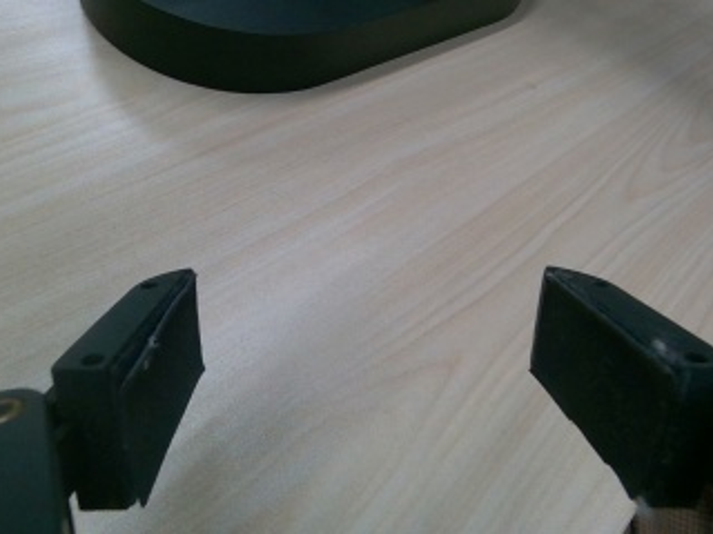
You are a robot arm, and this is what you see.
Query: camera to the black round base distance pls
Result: 0.193 metres
